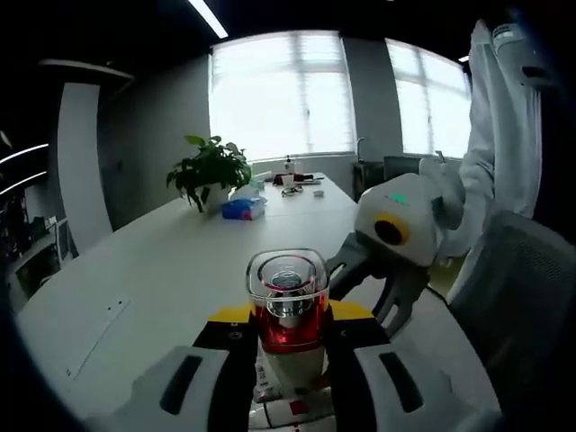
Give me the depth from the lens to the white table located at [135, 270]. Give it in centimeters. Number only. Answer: 36.1
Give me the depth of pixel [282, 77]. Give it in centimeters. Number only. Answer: 195.4
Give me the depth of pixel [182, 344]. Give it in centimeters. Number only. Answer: 19.0
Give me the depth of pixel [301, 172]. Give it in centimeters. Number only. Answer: 152.4
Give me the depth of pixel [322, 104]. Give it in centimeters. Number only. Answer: 207.4
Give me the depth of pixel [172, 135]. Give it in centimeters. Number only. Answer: 207.9
